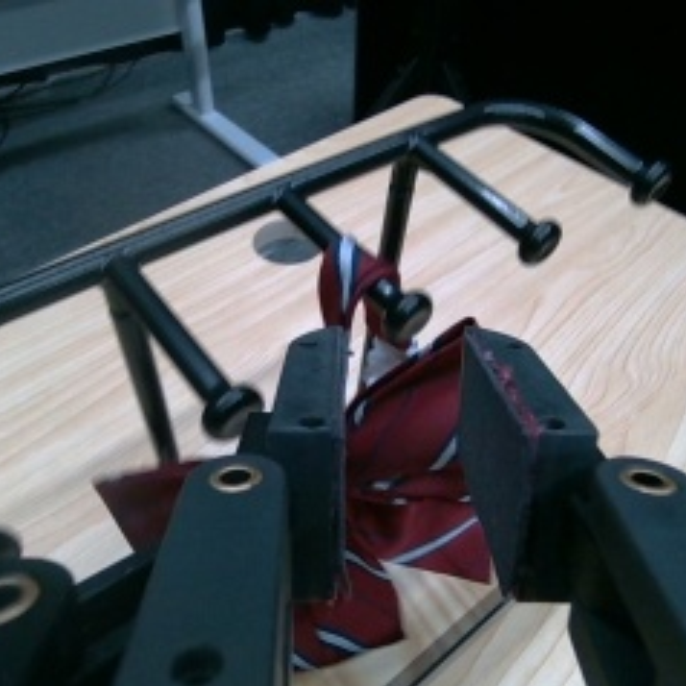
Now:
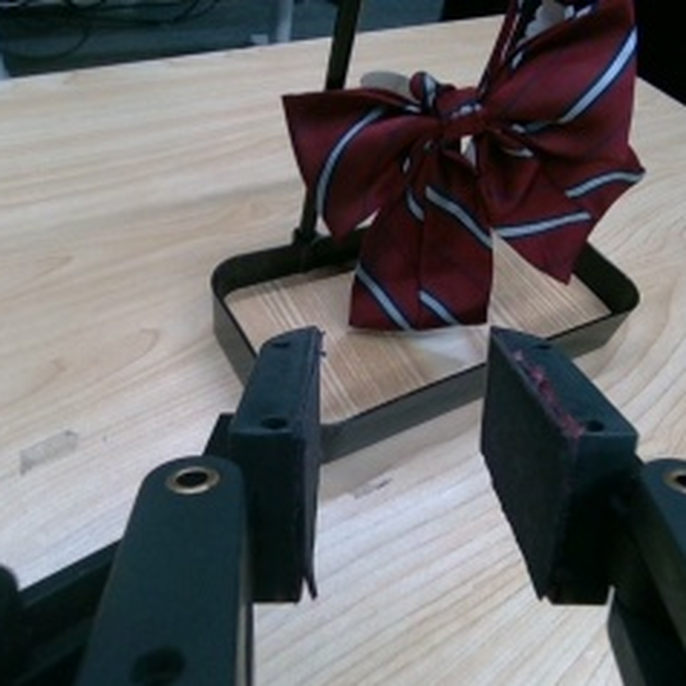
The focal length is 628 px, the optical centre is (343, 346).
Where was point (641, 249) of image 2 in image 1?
[582, 403]
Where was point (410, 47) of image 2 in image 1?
hidden
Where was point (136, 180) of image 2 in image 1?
[10, 461]
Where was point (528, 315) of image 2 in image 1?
hidden
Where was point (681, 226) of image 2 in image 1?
[623, 355]
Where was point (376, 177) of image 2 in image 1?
hidden
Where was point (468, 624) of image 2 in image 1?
out of view
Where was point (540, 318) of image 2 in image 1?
hidden
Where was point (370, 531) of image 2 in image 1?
out of view
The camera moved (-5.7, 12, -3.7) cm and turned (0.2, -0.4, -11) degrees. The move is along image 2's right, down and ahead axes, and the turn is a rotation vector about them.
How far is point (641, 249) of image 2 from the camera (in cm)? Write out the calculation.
Match in image 1: (582, 403)
Lens distortion: small
Without the rotation = (582, 403) rotated by (-0.2, 0.4, 11) degrees = (572, 450)
Parallax in y = 450 - 249 = 201 px
Pixels from centre = 450 - 346 = 104 px
Depth = (focal length * move down - pixels from centre * move ahead) / parallax = (628 * 12 - 104 * (-3.7)) / 201 = (7536 - (-384.8)) / 201 = 7920.8 / 201 = 39.4 cm
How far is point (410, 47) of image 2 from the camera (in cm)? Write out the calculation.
Match in image 1: hidden, so can't triangulate
Depth by eye ~ 52.2 cm
